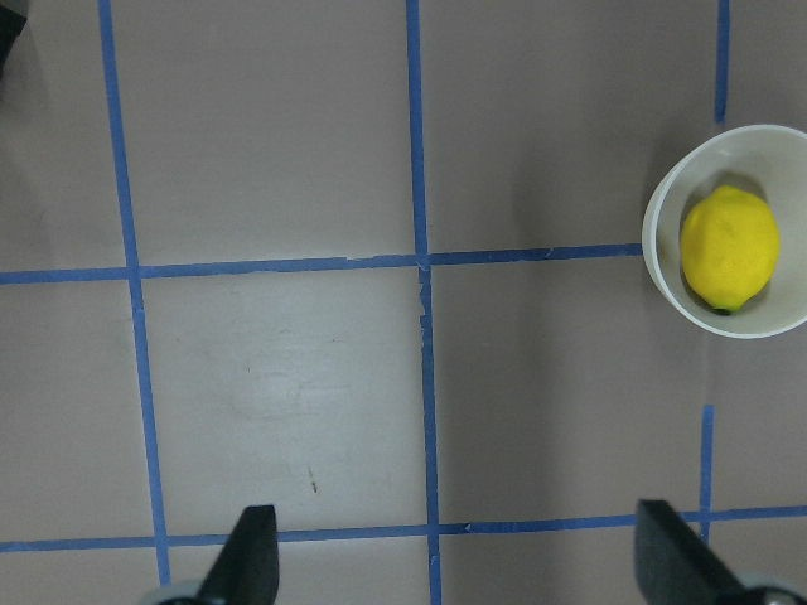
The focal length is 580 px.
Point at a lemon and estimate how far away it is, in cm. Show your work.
Location: (729, 247)
Endpoints: (695, 205), (763, 288)
Size in the image = sqrt((763 - 695)^2 + (288 - 205)^2) = 107 px
Physical size ≈ 7.8 cm
Depth = focal length * physical size / size in the image = 580 * 7.8 / 107 = 42.3 cm
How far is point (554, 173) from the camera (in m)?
0.474
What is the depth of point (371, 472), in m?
0.509
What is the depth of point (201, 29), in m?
0.456
